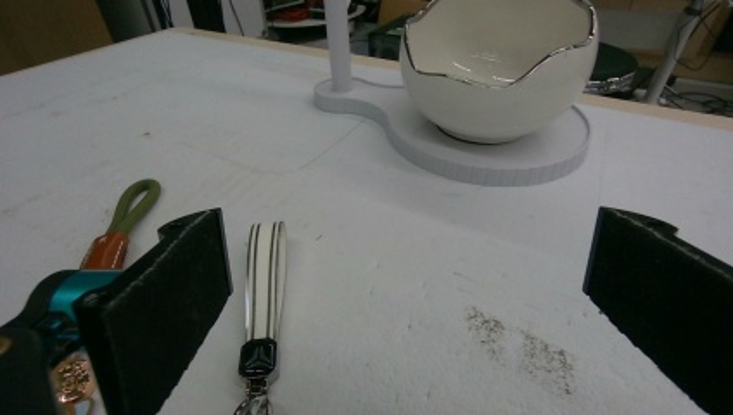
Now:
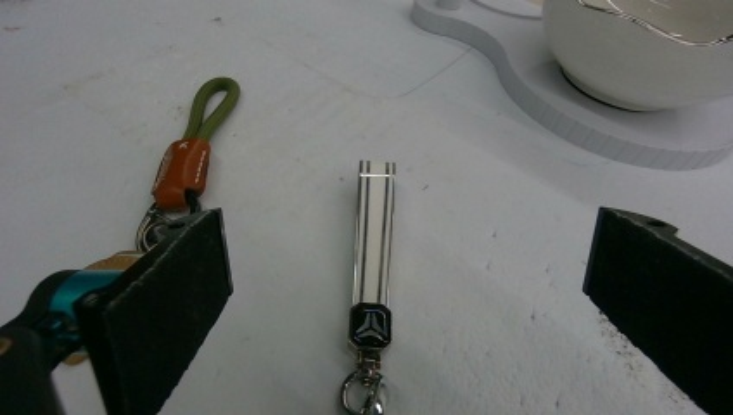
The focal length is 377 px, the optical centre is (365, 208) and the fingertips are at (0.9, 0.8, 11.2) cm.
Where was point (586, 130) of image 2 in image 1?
[455, 166]
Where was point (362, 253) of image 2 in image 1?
[252, 298]
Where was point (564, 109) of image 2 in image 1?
[436, 153]
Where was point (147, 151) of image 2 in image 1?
[74, 252]
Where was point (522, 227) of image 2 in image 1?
[403, 254]
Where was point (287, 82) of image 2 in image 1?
[203, 173]
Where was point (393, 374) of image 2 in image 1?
[281, 397]
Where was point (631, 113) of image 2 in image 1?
[495, 145]
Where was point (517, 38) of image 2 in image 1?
[398, 105]
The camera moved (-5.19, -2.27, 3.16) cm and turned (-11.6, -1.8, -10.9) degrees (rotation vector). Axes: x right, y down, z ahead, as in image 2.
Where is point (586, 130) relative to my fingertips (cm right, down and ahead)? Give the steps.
In image 1: (455, 166)
Lens distortion: small
Without the rotation = (455, 166) rotated by (11.6, 1.8, 10.9) degrees = (486, 106)
Shift in x = 486 - 586 = -100 px
Pixels from centre = 486 - 365 = 121 px
Depth = (focal length * move right - pixels from centre * move ahead) / shift = (377 * (-5.19) - 121 * 3.16) / (-100) = (-1956.63 - 382.36) / (-100) = -2338.99 / (-100) = 23.4 cm
Right of the camera: about 13.9 cm
Down from the camera: about -4.9 cm
From the fingertips = (right, down, depth) - fingertips = (13.9, -4.9, 23.4) - (0.9, 0.8, 11.2) = (13.0, -5.7, 12.2) cm
Would closing now pinch that exact spot? no
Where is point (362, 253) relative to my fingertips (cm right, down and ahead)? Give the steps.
In image 1: (252, 298)
Lens distortion: small
Without the rotation = (252, 298) rotated by (11.6, 1.8, 10.9) degrees = (260, 199)
Shift in x = 260 - 362 = -102 px
Pixels from centre = 260 - 365 = -105 px
Depth = (focal length * move right - pixels from centre * move ahead) / shift = (377 * (-5.19) - (-105) * 3.16) / (-102) = (-1956.63 - (-331.8)) / (-102) = -1624.83 / (-102) = 15.9 cm
Right of the camera = (x - centre x) * depth / focal length = (362 - 365) * 15.9 / 377 = -0.1 cm
Down from the camera = (y - centre y) * depth / focal length = (253 - 208) * 15.9 / 377 = 1.9 cm
From the fingertips = (right, down, depth) - fingertips = (-0.1, 1.9, 15.9) - (0.9, 0.8, 11.2) = (-1.0, 1.1, 4.7) cm
Would closing now pinch that exact spot? no
